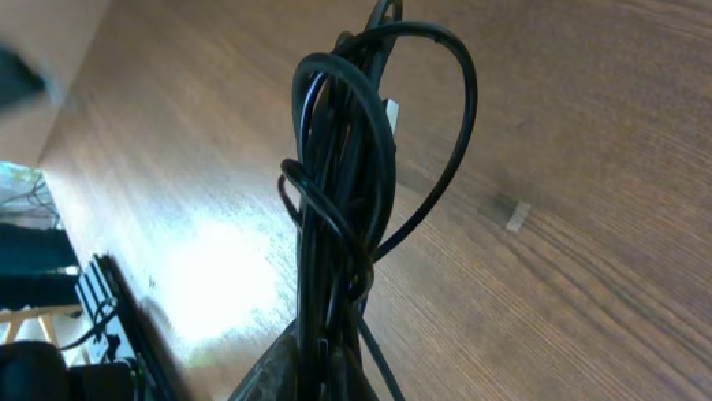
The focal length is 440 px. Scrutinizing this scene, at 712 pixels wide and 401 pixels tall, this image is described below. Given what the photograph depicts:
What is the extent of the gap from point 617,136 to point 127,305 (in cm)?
52.4

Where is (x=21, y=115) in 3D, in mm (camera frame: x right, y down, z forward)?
(-583, -148, 720)

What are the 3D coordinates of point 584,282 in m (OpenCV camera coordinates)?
(0.134, 0.048, 0.273)

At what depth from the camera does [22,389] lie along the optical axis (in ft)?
1.126

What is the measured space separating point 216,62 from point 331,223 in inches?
19.04

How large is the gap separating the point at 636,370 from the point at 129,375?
43.9 centimetres

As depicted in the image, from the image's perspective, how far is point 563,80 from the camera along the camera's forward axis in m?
0.301

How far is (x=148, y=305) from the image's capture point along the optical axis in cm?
50.6

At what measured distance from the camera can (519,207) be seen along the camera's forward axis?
0.986 ft

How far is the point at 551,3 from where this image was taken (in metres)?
0.314

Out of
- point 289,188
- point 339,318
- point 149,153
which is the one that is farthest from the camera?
point 149,153

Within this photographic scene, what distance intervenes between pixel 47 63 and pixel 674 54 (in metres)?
0.842

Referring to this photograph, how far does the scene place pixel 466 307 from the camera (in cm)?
30.8

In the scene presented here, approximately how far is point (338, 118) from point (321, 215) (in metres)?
0.024

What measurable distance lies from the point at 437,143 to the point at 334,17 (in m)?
0.178

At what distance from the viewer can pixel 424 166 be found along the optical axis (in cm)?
34.4

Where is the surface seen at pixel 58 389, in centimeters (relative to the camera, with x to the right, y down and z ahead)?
(-25.8, 16.4, 36.3)

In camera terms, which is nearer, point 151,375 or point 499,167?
point 499,167

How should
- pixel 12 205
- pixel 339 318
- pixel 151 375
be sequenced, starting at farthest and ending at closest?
pixel 12 205 > pixel 151 375 > pixel 339 318

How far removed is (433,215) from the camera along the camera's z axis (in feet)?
1.091

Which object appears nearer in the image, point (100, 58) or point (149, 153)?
point (149, 153)

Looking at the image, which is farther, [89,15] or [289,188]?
[89,15]

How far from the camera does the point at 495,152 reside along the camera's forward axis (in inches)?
12.46
